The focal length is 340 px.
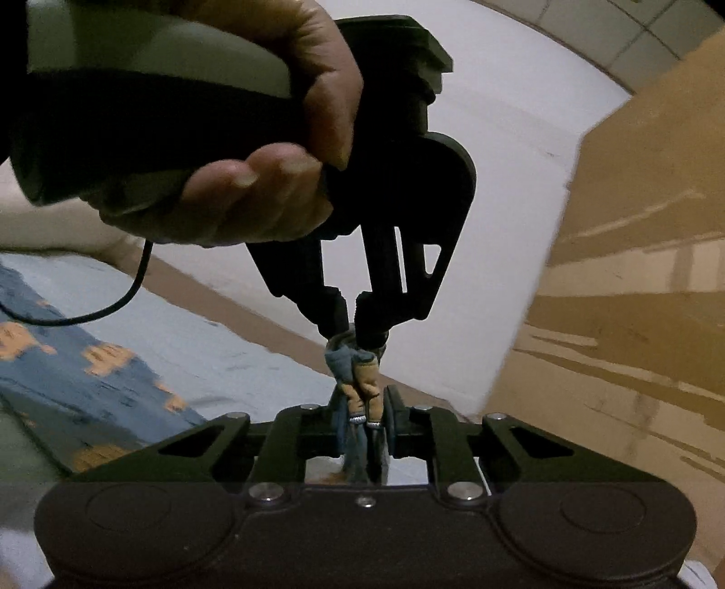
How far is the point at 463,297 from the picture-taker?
146.3 cm

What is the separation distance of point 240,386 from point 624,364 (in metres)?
0.882

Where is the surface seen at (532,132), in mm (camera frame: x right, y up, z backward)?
(890, 950, -1477)

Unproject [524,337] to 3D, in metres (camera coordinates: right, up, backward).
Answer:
(0.687, -0.120, -1.361)

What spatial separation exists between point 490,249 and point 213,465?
1.560 m

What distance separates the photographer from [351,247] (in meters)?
1.477

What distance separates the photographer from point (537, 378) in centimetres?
109.9

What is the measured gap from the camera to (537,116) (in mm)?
1477

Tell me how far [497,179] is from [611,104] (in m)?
1.215

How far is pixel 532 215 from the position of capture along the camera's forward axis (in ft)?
4.814

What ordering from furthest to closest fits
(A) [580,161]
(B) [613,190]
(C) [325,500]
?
(A) [580,161]
(B) [613,190]
(C) [325,500]

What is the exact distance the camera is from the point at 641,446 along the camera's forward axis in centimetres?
49.5

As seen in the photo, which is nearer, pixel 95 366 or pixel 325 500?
pixel 325 500

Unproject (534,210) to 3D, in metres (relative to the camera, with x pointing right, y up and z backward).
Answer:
(0.824, 0.492, -1.468)

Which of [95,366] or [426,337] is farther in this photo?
[426,337]

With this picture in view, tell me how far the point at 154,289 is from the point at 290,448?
1.057m

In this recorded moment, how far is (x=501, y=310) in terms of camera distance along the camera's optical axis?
145.5 cm

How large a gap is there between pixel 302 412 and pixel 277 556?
5.7cm

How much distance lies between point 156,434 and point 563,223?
1.737 m

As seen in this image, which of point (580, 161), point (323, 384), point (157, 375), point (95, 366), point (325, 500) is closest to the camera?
point (325, 500)

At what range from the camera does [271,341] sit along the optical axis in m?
1.084

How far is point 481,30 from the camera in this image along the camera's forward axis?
1.487m

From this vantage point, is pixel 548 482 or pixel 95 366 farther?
pixel 95 366
